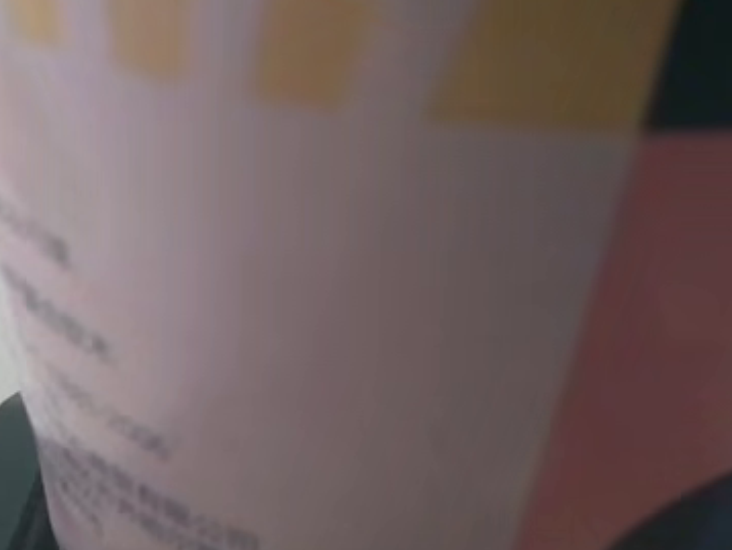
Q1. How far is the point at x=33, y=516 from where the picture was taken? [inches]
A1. 2 inches.

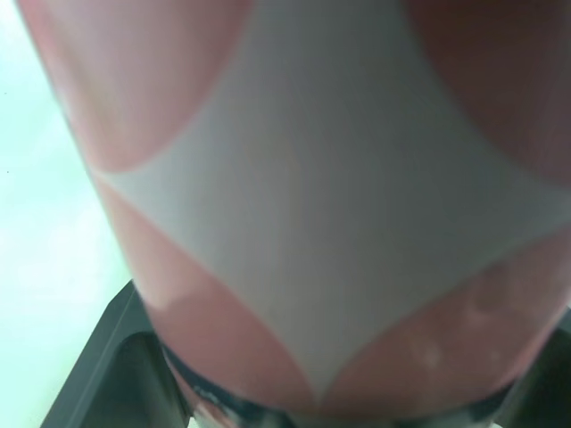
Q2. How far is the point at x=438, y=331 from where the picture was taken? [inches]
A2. 2 inches.

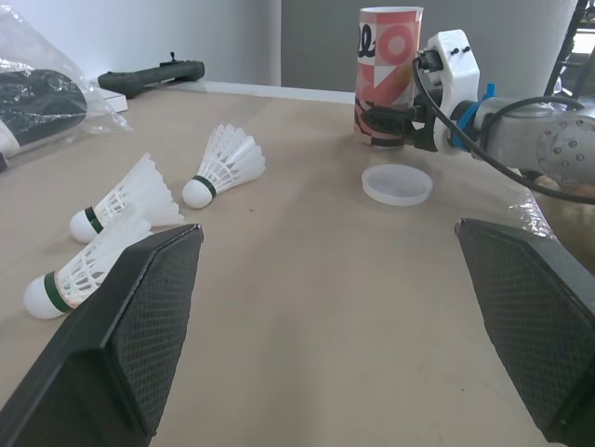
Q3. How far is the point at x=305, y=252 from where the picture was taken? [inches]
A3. 11 inches.

